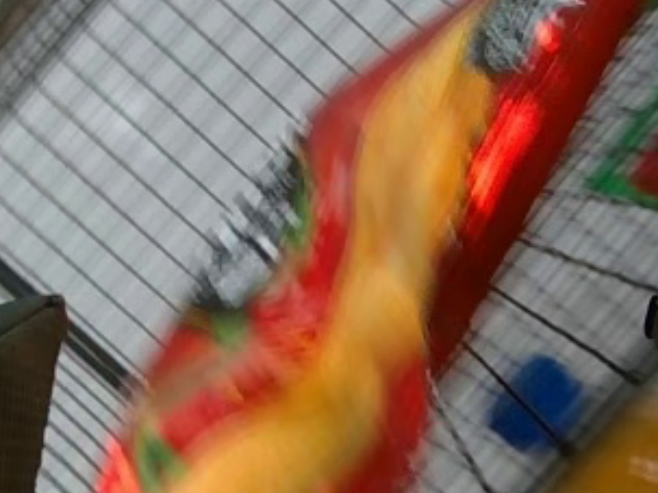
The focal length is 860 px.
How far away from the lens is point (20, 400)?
90mm

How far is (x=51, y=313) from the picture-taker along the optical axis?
0.105m

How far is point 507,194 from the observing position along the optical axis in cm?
11.6

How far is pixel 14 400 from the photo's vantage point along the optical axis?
0.286 feet
